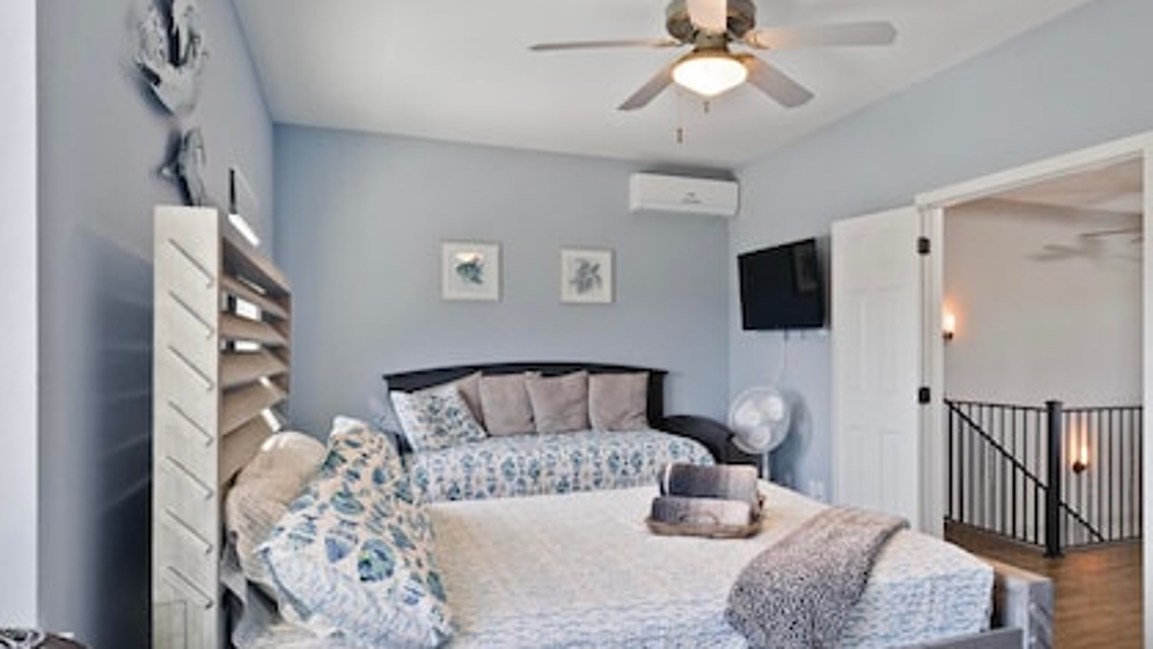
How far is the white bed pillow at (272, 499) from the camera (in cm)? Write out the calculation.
Edge pixels: (307, 434), (244, 578)
Actual size ≈ 36.6 cm
Size in pixels = √((307 - 244)² + (578 - 434)²) = 157 px
Focal length ≈ 760 px
Depth = focal length × actual size / size in pixels = 760 × 36.6 / 157 = 177.2 cm
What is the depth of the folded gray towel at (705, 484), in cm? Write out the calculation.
Edge pixels: (661, 478), (760, 489)
Actual size ≈ 36.2 cm
Size in pixels = √((760 - 661)² + (489 - 478)²) = 100 px
Depth = focal length × actual size / size in pixels = 760 × 36.2 / 100 = 275.1 cm
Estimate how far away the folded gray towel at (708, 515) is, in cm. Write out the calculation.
Edge pixels: (647, 517), (758, 523)
Actual size ≈ 38.1 cm
Size in pixels = √((758 - 647)² + (523 - 517)²) = 111 px
Depth = focal length × actual size / size in pixels = 760 × 38.1 / 111 = 260.9 cm
